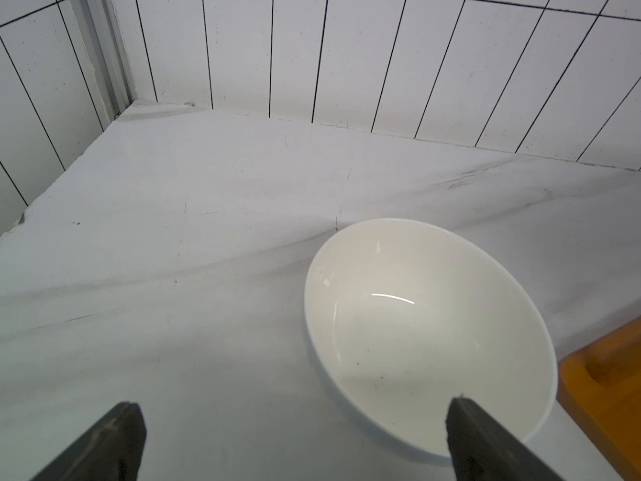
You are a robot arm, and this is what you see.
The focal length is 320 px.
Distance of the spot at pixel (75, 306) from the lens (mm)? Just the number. 197
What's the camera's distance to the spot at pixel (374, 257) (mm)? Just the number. 203
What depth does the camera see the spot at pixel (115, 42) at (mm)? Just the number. 347
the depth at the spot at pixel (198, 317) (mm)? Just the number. 206
